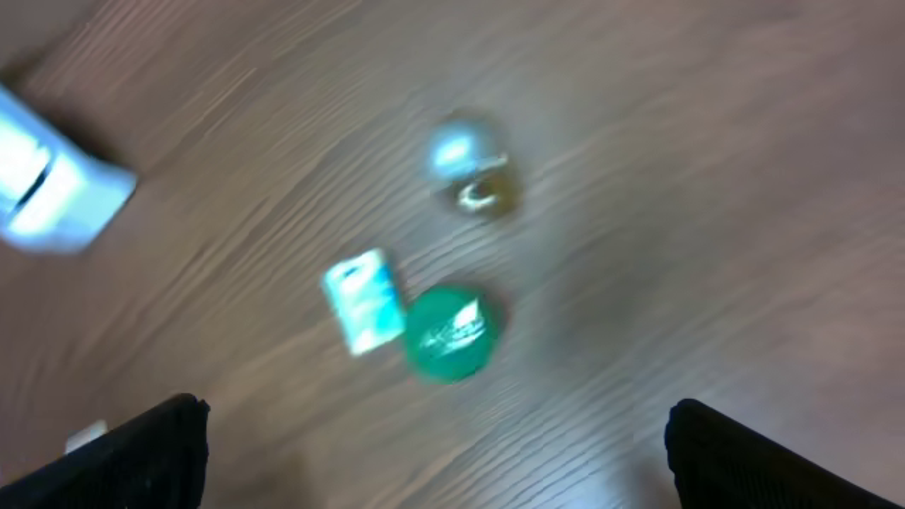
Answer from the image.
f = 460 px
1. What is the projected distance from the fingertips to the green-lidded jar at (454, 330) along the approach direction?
7.4 in ahead.
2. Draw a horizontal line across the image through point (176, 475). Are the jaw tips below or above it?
The jaw tips appear above point (176, 475) in the image.
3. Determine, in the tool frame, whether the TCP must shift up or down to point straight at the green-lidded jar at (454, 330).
Move the gripper down.
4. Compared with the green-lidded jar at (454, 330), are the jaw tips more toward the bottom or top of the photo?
The jaw tips are closer to the bottom edge than the green-lidded jar at (454, 330).
